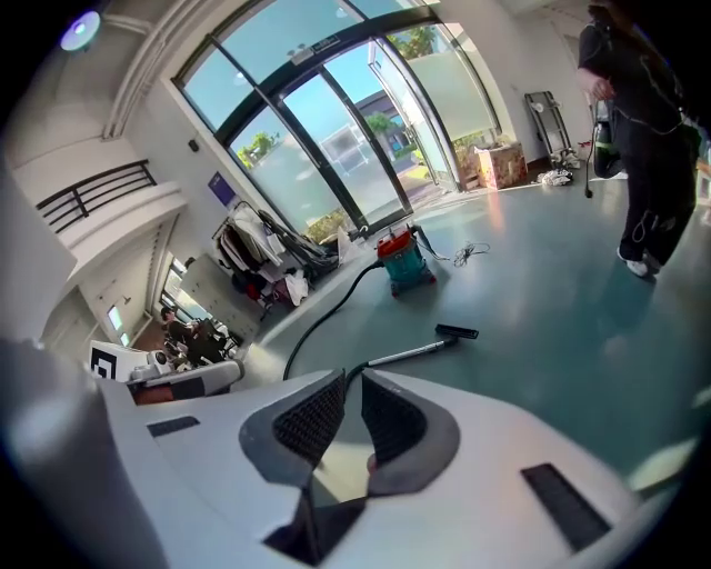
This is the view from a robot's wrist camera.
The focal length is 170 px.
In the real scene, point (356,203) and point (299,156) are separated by 1.05 m, point to point.
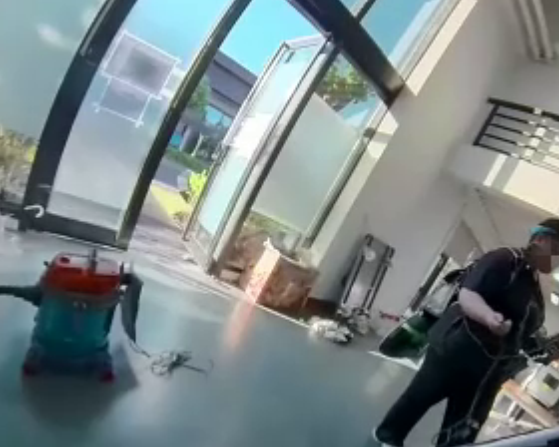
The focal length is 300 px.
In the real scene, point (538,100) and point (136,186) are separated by 4.65 m, point to point.
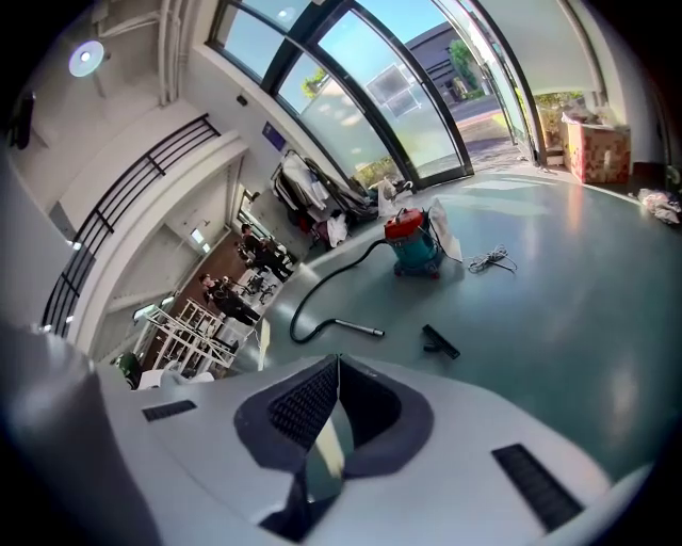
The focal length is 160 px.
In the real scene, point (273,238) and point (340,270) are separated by 3.21 m, point to point.
